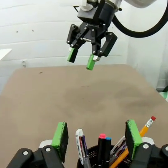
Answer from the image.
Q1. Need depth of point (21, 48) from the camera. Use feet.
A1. about 4.8 feet

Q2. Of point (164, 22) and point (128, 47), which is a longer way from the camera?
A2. point (128, 47)

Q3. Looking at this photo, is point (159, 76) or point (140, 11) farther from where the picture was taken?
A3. point (159, 76)

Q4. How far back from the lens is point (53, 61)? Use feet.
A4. about 5.1 feet

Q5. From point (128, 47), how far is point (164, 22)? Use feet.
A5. about 4.2 feet

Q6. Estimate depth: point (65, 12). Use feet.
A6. about 4.5 feet

